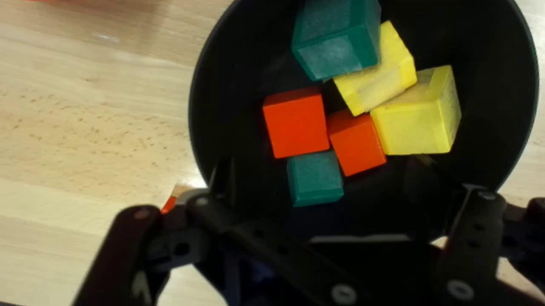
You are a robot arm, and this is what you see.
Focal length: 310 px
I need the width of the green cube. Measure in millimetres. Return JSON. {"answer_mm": 36}
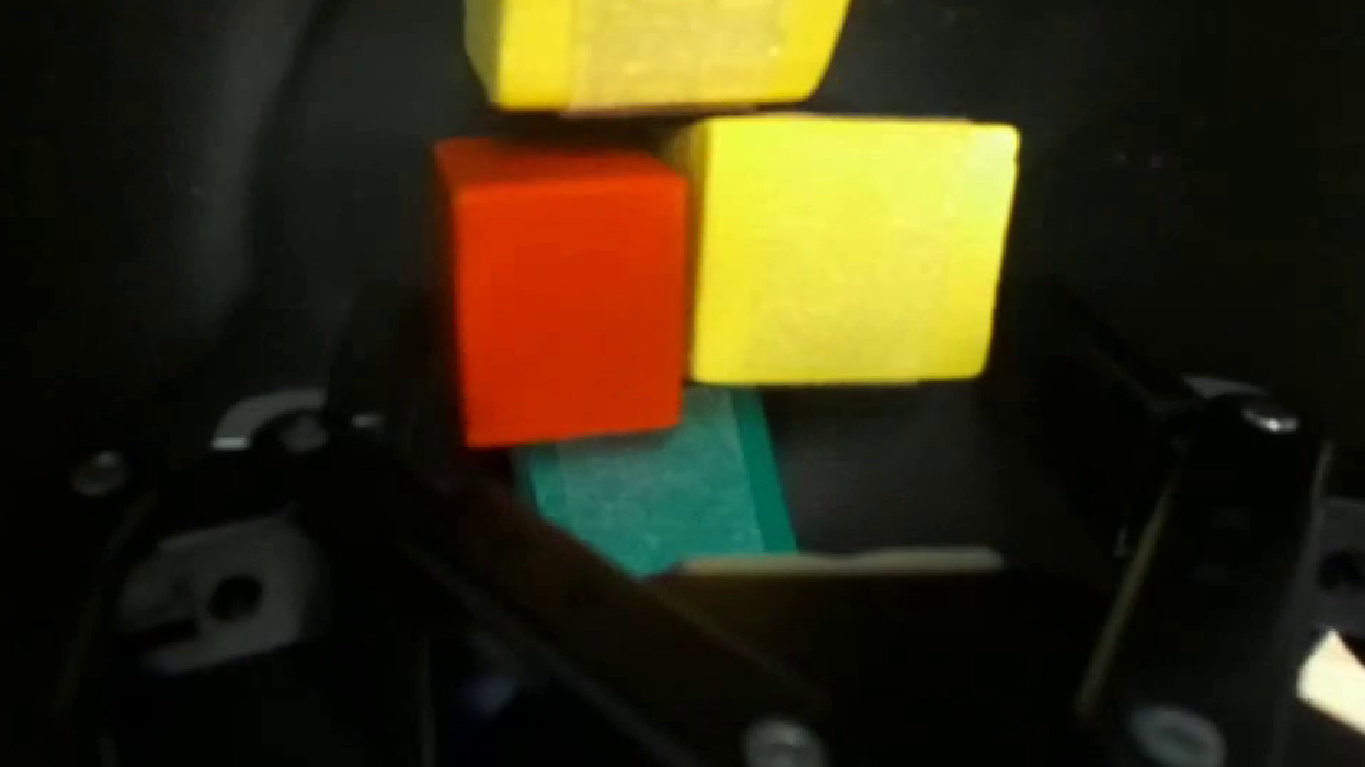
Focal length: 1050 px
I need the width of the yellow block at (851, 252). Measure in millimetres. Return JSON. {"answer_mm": 40}
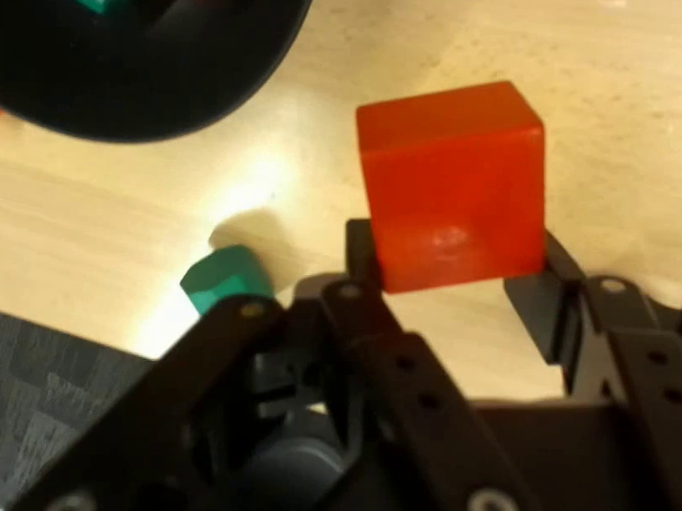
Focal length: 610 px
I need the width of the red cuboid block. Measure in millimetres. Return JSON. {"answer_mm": 37}
